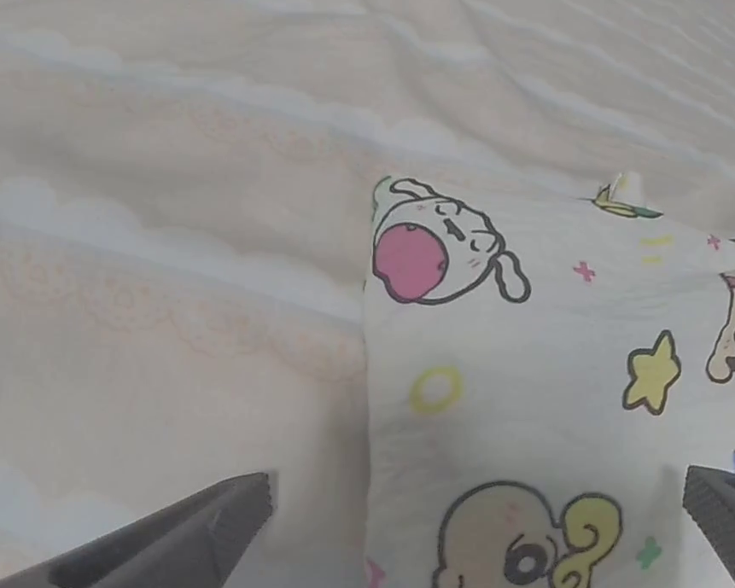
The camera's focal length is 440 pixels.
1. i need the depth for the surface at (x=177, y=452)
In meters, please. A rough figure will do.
0.11
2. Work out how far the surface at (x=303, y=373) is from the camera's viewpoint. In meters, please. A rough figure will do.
0.12
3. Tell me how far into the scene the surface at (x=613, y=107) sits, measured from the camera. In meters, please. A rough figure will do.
0.22
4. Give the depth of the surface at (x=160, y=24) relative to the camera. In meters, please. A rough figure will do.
0.18
